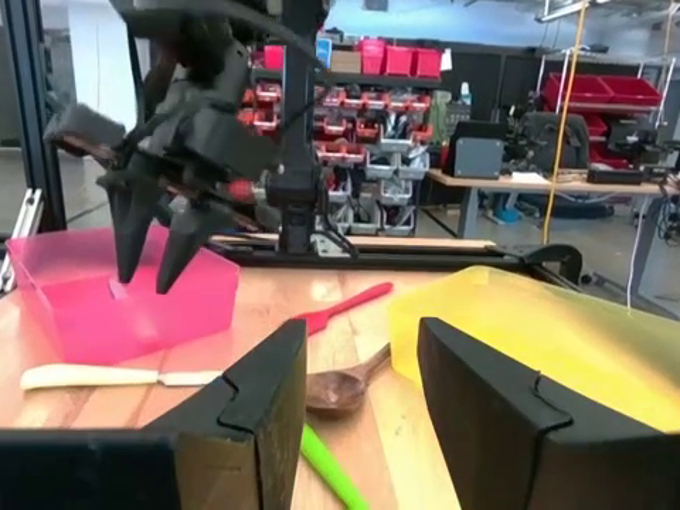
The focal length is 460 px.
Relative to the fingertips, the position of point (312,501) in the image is lower.
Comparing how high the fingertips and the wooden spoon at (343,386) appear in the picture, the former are higher.
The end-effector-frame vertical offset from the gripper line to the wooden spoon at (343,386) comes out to 182 millimetres down.
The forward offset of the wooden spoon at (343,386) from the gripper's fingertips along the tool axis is 229 millimetres.
